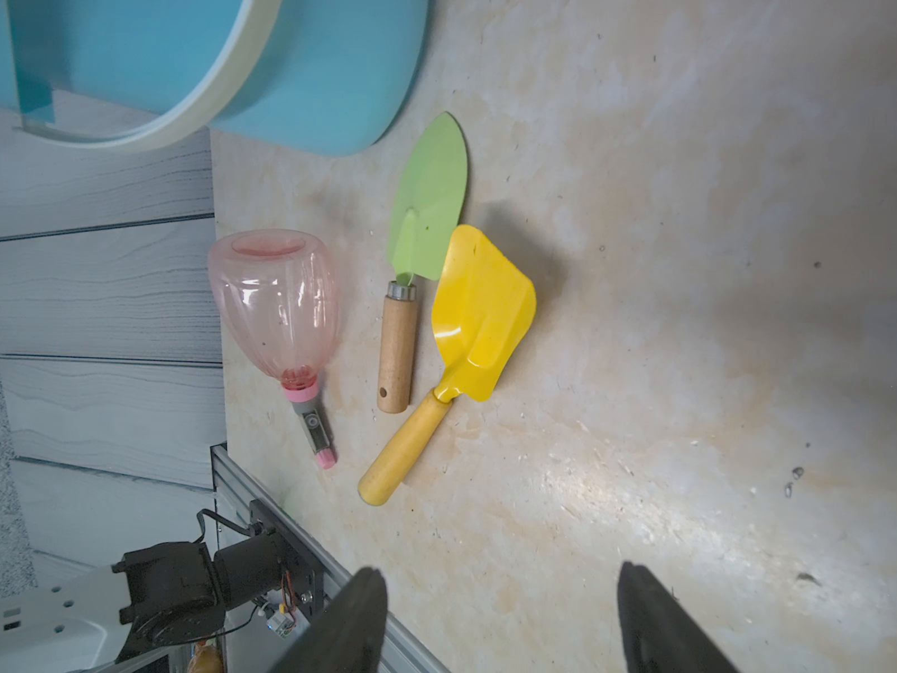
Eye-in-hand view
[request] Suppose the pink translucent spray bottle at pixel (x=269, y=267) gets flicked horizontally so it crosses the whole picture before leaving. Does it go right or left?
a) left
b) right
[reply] b) right
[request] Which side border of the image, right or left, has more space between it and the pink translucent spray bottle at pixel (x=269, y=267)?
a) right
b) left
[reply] a) right
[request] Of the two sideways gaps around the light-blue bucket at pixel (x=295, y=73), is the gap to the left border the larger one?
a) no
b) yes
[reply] a) no
